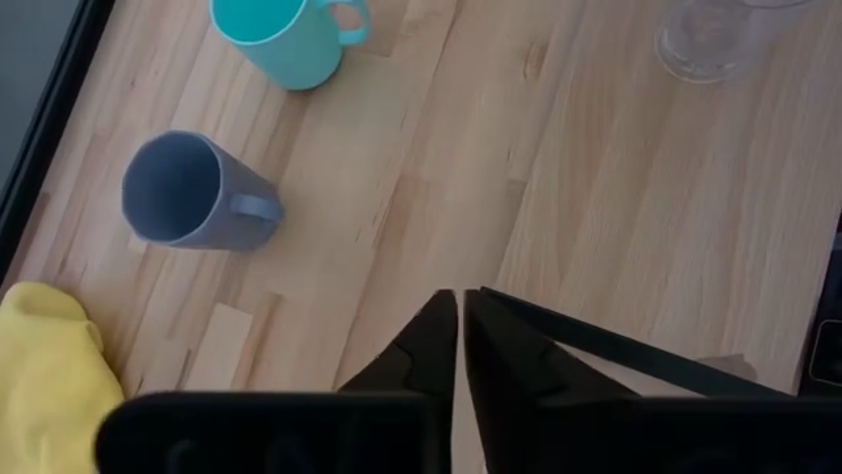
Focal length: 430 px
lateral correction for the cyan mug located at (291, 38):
left
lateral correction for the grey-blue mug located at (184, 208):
left
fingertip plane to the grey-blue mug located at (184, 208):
25.9 cm
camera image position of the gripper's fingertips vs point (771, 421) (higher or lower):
higher
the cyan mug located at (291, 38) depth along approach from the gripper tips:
26.9 cm
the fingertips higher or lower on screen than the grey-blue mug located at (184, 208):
lower
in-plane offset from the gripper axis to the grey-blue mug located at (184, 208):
left 22.0 cm, down 4.4 cm
